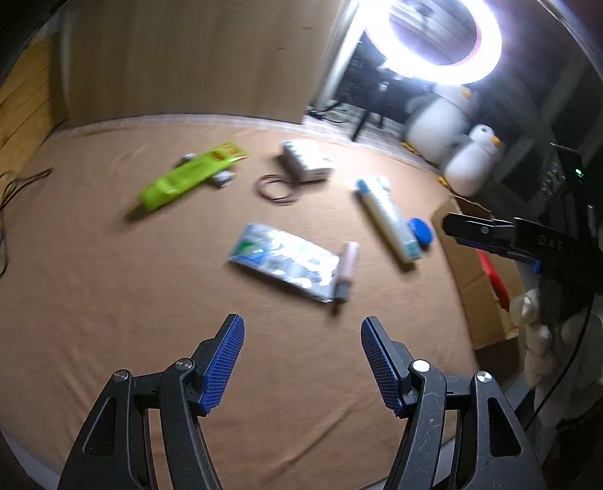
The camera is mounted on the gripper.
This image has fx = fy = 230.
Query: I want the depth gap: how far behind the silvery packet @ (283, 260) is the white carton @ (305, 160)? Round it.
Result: Depth difference is 7 cm.
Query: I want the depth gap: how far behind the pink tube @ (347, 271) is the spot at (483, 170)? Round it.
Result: Depth difference is 17 cm.
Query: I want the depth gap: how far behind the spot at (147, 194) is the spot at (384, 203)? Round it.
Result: Depth difference is 11 cm.
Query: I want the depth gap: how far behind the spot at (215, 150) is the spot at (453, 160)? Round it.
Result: Depth difference is 17 cm.
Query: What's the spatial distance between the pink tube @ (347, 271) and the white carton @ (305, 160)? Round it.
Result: Around 17 cm, point to point.
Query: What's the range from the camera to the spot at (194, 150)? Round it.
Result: I'd estimate 30 cm.
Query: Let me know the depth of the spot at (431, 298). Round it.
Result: It's 29 cm away.
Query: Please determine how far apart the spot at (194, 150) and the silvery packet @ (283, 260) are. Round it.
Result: My estimate is 23 cm.
